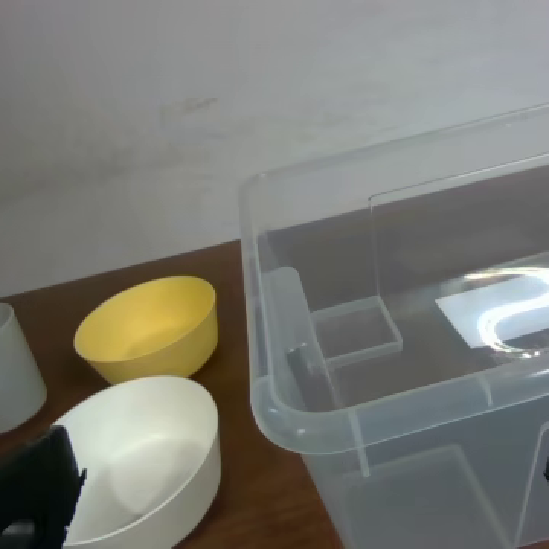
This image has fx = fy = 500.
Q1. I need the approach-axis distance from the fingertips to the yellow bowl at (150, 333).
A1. Around 0.307 metres forward.

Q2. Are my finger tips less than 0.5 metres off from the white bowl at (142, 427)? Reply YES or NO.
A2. YES.

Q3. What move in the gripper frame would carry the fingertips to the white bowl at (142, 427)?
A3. It's 0.121 metres left, 0.171 metres down and 0.187 metres forward.

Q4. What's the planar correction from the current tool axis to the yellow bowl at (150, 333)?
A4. Shift 0.153 metres left and 0.171 metres down.

